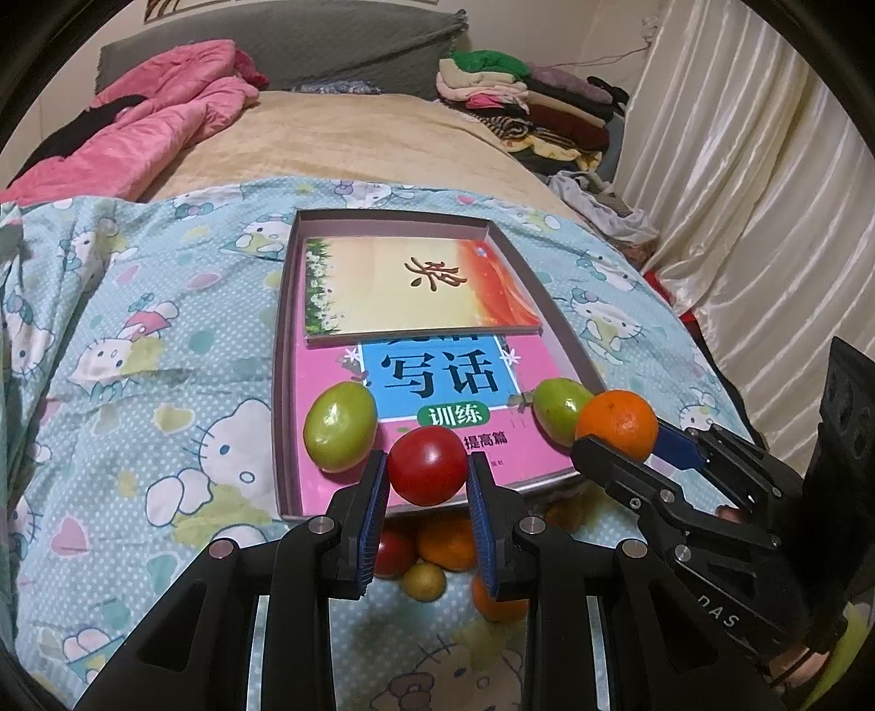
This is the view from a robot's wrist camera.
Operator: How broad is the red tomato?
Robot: ~1.1 in.
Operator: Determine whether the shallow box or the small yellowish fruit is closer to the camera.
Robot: The small yellowish fruit.
